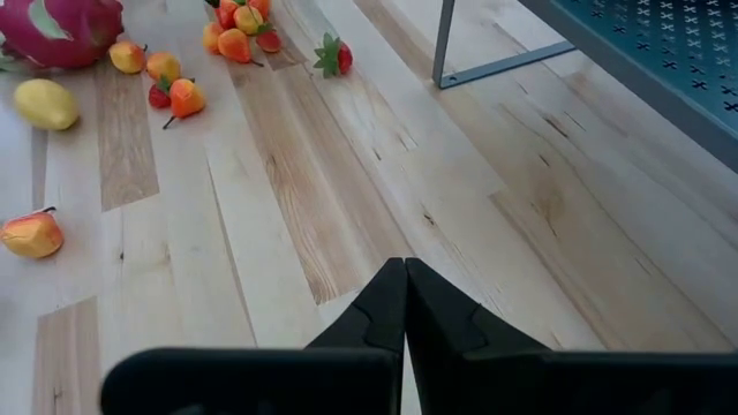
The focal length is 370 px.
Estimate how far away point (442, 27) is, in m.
0.321
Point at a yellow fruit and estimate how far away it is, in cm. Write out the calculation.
Location: (47, 107)
Edge pixels: (30, 122), (62, 86)
Apparent span = sqrt((62 - 30)**2 + (122 - 86)**2) = 48 px
Real span ~ 4.3 cm
Depth = focal length * real span / apparent span = 370 * 4.3 / 48 = 33.1 cm
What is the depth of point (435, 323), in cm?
6.9
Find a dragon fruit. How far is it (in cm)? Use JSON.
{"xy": [60, 34], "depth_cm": 35.7}
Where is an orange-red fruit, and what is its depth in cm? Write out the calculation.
Location: (234, 47)
Edge pixels: (218, 46), (249, 46)
Apparent span = 249 - 218 = 31 px
Real span ~ 3.3 cm
Depth = focal length * real span / apparent span = 370 * 3.3 / 31 = 39.4 cm
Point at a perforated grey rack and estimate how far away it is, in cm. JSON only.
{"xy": [662, 42], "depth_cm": 18.2}
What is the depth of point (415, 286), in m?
0.082
